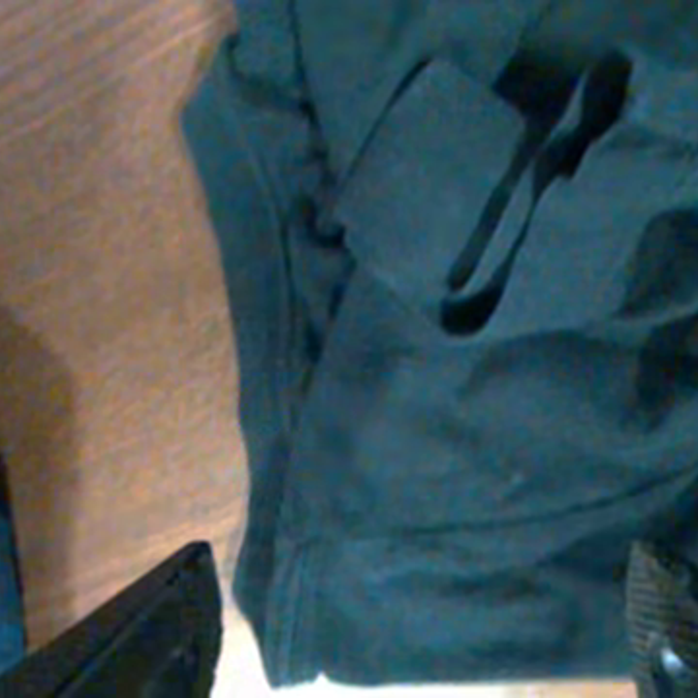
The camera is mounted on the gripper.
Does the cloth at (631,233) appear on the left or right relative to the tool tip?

right

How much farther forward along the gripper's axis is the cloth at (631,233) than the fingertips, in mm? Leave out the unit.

71

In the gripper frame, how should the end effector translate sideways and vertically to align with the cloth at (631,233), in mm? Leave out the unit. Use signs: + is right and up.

[47, 33]

